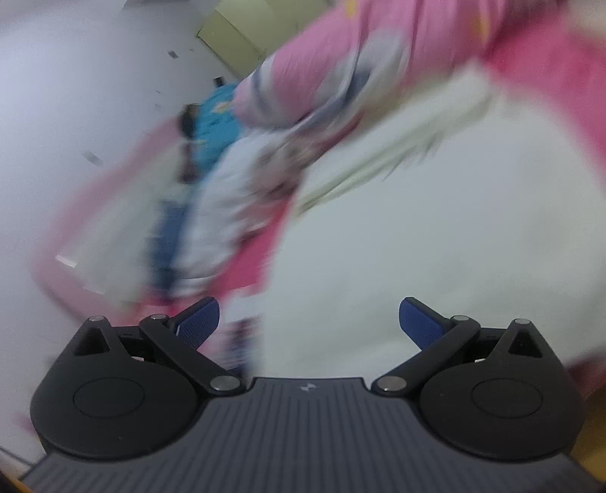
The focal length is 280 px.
Determine whether the spot at pixel <232, 124> is positioned farther from the camera than the spot at pixel <142, 226>.
no
In terms of distance to the camera, which is greater: the spot at pixel <73, 247> or the spot at pixel <424, 106>?
the spot at pixel <73, 247>
How far would I have to move to get from the spot at pixel <224, 345> to the spot at pixel <232, 124> in a straight line? Roughly is fine.
36 inches
If you measured straight from the spot at pixel <142, 226> to the spot at pixel <379, 62> with a ruler, what would you get? Roughly is fine.
50 inches
Depth estimate for the spot at pixel <378, 44>, please. Roughly is fine.
18 inches
How far from the camera would you say the spot at pixel <379, 62> is? Roughly is fine.
19 inches
So how far away from us is the spot at pixel <224, 345> in this picture? Roughly is fine.
16 inches
